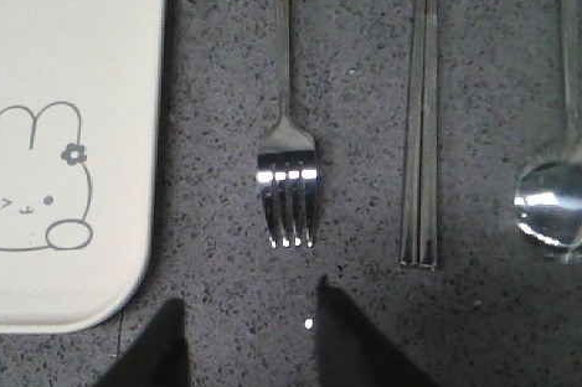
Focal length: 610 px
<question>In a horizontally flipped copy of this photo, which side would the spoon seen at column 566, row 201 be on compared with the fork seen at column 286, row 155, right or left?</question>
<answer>left</answer>
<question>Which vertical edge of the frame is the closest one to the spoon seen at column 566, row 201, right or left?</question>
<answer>right</answer>
